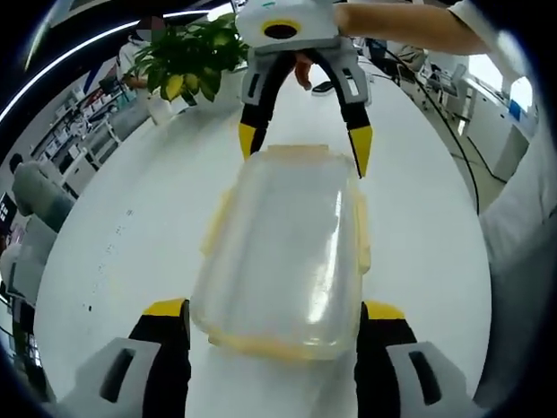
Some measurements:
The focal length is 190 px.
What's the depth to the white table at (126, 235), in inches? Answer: 10.2
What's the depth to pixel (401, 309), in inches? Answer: 5.3
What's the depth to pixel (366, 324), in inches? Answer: 2.9
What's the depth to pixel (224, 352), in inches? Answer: 5.4
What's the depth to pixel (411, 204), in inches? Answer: 7.9
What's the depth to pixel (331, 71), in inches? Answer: 5.0
